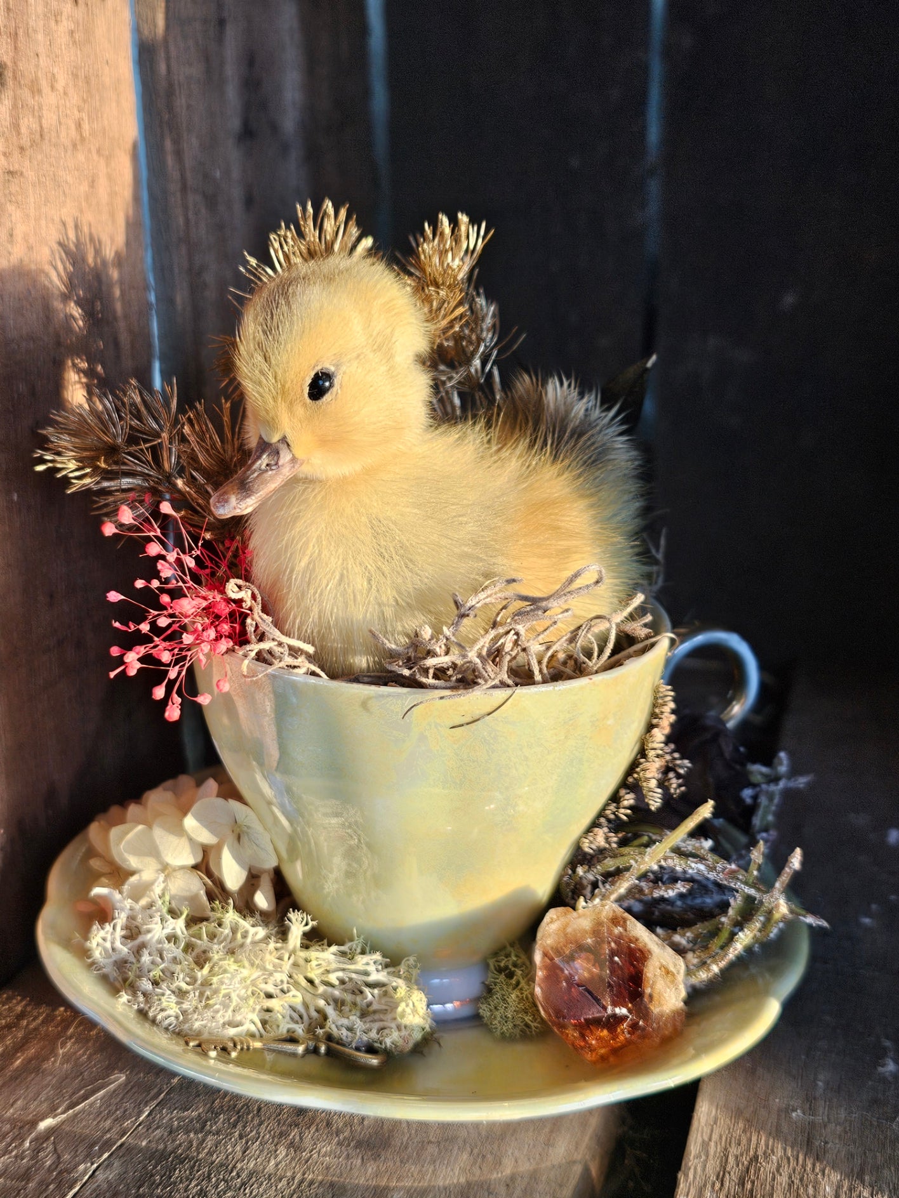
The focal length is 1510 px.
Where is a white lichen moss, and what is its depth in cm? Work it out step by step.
Location: (254, 976)
Edge pixels: (86, 941), (429, 1017)
Size in the image = √((429 - 86)² + (1017 - 941)²) = 351 px
Actual size ≈ 6.7 cm
Distance from the camera = focal length · actual size / size in the image = 1510 · 6.7 / 351 = 28.8 cm
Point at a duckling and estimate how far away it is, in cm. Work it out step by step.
Location: (398, 461)
Edge pixels: (251, 260), (571, 620)
Size in the image = √((571 - 251)² + (620 - 260)²) = 482 px
Actual size ≈ 9.1 cm
Distance from the camera = focal length · actual size / size in the image = 1510 · 9.1 / 482 = 28.5 cm
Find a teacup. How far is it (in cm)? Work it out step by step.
Location: (429, 801)
Edge pixels: (256, 810), (746, 705)
Size in the image = √((746 - 256)² + (810 - 705)²) = 501 px
Actual size ≈ 9.4 cm
Distance from the camera = focal length · actual size / size in the image = 1510 · 9.4 / 501 = 28.3 cm
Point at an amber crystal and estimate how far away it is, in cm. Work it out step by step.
Location: (607, 981)
Edge pixels: (546, 913), (661, 1041)
Size in the image = √((661 - 546)² + (1041 - 913)²) = 172 px
Actual size ≈ 3.1 cm
Distance from the camera = focal length · actual size / size in the image = 1510 · 3.1 / 172 = 27.2 cm
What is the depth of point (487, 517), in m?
0.289
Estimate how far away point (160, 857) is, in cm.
30.9
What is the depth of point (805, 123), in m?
0.364
